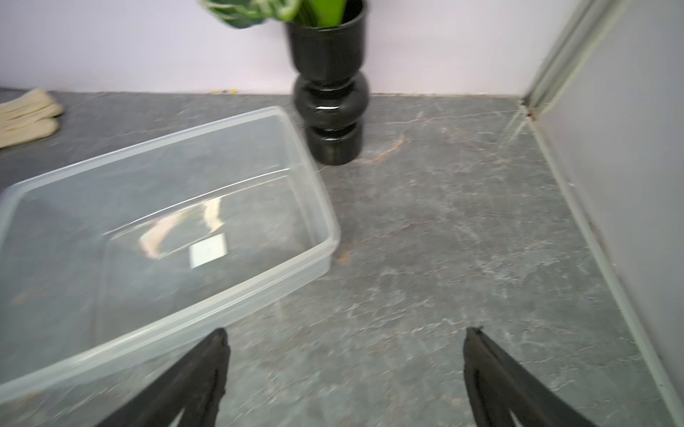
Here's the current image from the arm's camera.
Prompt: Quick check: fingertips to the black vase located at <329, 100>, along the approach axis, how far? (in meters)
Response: Looks like 0.247 meters.

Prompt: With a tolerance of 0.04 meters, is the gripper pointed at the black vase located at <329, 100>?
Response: No.

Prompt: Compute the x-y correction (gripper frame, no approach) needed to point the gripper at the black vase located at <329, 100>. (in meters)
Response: Go 0.019 meters to the left and 0.068 meters up.

